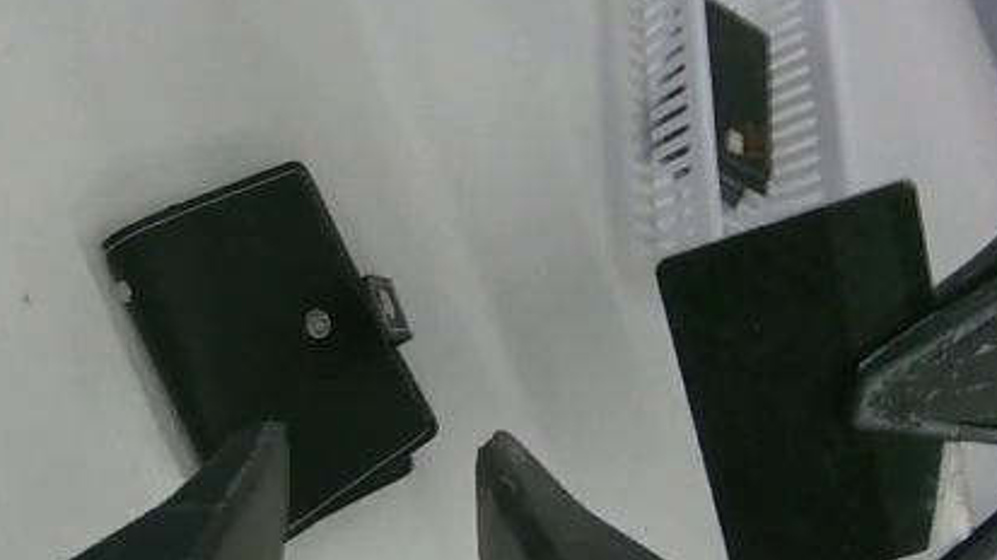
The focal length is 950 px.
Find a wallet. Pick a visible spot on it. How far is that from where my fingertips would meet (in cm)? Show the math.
Where the fingertips would meet: pixel (375, 456), depth: about 14.9 cm
Wallet: pixel (264, 327), depth: about 29.3 cm
Ahead = object depth - fingertip depth = 29.3 - 14.9 = 14.4 cm
Right of the fingertips: about -3.4 cm
Down from the fingertips: about -2.2 cm
Distance = sqrt(ahead^2 + right^2 + down^2) = sqrt(14.4^2 + (-3.4)^2 + (-2.2)^2) = 15.0 cm
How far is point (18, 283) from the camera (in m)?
0.270
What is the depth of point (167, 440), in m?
0.283
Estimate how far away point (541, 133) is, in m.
0.394
